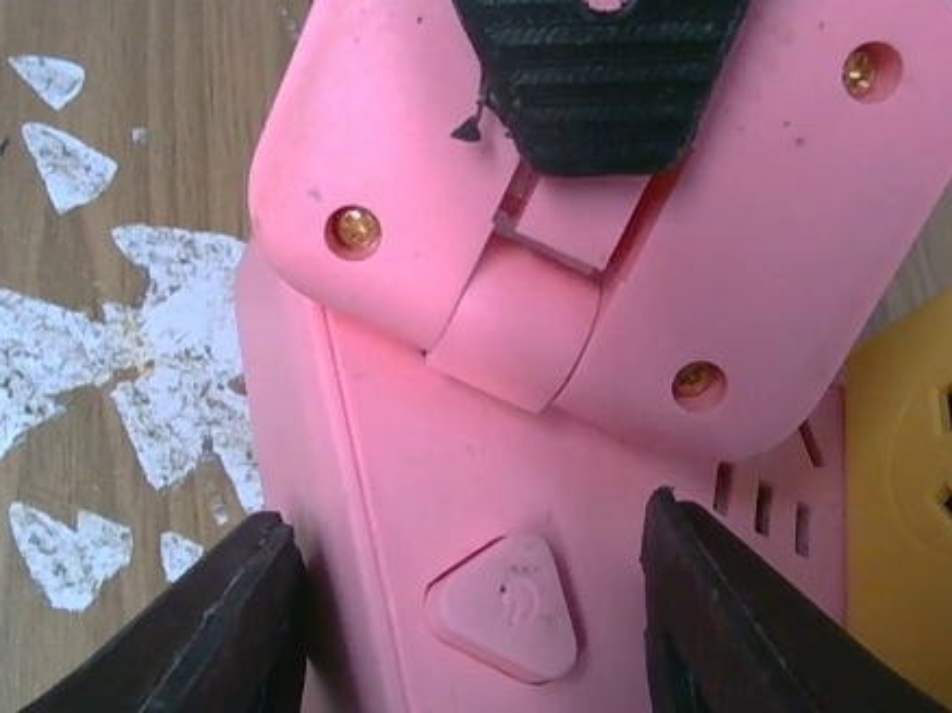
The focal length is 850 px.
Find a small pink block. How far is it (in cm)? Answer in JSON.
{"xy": [498, 607], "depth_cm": 8.7}
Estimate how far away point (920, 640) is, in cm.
9.5
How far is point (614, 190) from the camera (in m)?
0.082
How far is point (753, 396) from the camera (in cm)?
8.8
